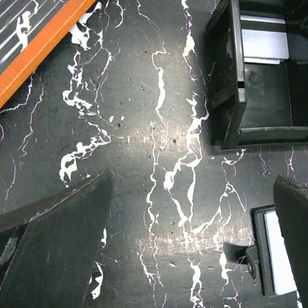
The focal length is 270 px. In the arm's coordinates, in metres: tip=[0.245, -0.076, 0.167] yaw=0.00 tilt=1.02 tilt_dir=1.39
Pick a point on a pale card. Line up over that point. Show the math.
Pale card: at (262, 39)
Where the gripper would land: (155, 177)
Error right in the image ≈ 0.131 m
Error up in the image ≈ 0.176 m
Image right, in the arm's axes = (cos(yaw), sin(yaw)) = (cos(0.00), sin(0.00)) = (1.000, 0.000)
Image up, in the arm's axes = (-sin(yaw), cos(yaw)) = (0.000, 1.000)
Move = error right × image right + error up × image up = 0.131 × (1.000, 0.000) + 0.176 × (0.000, 1.000) = (0.131, 0.176) m
Target = tip + move = (0.245, -0.076) + (0.131, 0.176) = (0.376, 0.100) m
Distance to move = √(0.131² + 0.176²) = 0.219 m
Lined up before moving (within 0.02 m)? 0.219 ≥ 0.02, so no
